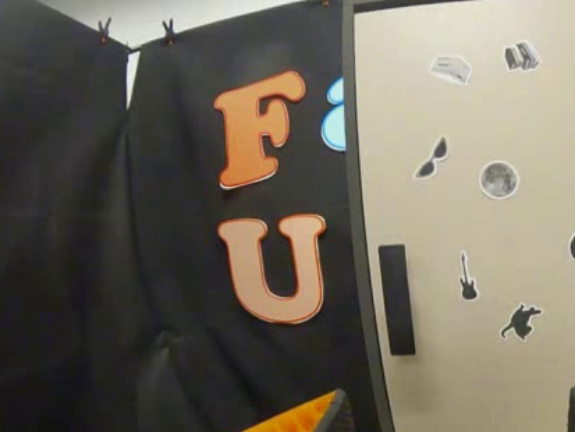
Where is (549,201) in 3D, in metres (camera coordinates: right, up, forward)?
(0.269, 0.017, 0.418)

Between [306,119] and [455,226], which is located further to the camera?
[306,119]

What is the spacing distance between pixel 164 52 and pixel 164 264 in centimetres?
69.5

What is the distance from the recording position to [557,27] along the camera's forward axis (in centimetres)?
41.2

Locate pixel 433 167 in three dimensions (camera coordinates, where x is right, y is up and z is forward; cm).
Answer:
(15.6, 6.0, 47.2)

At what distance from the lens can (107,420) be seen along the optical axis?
0.966m

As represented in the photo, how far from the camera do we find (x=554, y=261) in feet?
1.365

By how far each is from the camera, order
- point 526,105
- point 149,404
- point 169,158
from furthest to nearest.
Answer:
point 169,158, point 149,404, point 526,105

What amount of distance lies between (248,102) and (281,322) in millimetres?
631

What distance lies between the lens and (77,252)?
3.414 feet

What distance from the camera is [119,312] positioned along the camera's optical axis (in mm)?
1100

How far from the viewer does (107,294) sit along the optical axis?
3.571ft

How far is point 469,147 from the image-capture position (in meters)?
0.455

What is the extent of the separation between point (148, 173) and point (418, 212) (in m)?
0.931

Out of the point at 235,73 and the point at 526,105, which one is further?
the point at 235,73

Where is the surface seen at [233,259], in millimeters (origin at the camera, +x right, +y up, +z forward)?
(-143, -125, 1162)

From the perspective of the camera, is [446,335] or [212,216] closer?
[446,335]

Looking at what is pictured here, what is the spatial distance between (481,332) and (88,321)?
920mm

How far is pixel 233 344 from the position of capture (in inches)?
46.35

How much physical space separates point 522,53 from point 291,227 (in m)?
0.739

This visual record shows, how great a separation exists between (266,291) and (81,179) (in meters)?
0.576

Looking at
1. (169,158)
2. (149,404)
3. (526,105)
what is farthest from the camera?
(169,158)

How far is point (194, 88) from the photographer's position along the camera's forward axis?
1234mm
